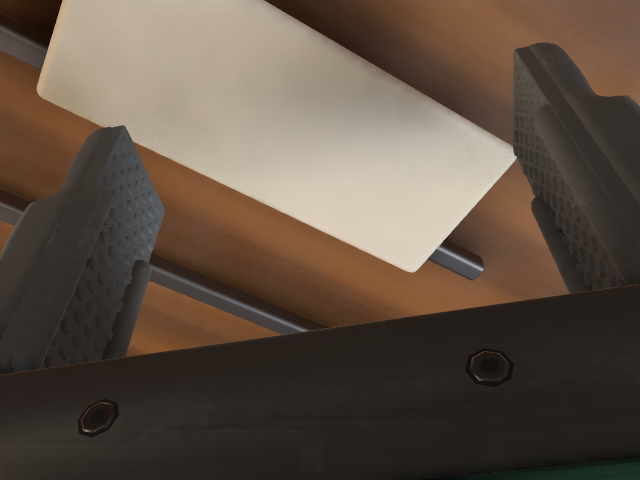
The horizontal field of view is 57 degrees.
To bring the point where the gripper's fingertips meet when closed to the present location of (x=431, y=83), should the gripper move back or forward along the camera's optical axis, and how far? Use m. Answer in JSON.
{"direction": "forward", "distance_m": 0.029}

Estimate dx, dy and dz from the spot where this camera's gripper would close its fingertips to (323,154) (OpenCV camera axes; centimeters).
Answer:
(0.0, 0.1, 2.3)

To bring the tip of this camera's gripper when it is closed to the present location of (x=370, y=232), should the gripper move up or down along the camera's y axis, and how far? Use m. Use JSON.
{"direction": "down", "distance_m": 0.024}

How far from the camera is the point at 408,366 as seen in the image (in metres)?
0.063

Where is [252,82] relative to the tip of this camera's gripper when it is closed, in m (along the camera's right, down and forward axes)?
(-0.019, -0.016, 0.010)

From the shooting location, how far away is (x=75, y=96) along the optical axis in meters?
0.164

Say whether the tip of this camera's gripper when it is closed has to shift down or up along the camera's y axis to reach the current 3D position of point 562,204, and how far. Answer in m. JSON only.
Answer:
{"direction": "down", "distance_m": 0.019}

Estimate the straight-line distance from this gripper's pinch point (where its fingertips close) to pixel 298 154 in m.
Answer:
0.024

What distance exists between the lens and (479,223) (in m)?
0.211

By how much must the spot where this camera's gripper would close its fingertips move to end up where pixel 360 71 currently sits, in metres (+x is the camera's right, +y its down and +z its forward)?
(0.010, -0.019, 0.007)

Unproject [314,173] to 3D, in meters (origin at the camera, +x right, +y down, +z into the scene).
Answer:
(-0.002, -0.020, 0.178)

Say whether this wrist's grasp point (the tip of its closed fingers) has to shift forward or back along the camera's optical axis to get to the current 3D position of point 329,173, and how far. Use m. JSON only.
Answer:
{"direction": "forward", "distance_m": 0.027}

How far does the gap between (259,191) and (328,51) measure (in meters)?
0.048

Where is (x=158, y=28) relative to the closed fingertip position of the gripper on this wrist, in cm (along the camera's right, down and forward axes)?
(-4.2, -2.8, 0.1)

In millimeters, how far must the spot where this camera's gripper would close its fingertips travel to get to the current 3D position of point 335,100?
18

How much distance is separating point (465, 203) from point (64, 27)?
123 mm

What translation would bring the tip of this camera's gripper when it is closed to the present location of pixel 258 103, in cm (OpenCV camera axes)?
(-1.8, -1.2, 1.3)

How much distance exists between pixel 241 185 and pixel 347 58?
0.165 ft

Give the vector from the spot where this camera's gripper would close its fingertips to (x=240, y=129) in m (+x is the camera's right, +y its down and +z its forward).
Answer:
(-0.023, -0.005, 0.018)

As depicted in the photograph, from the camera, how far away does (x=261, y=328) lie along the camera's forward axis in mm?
245
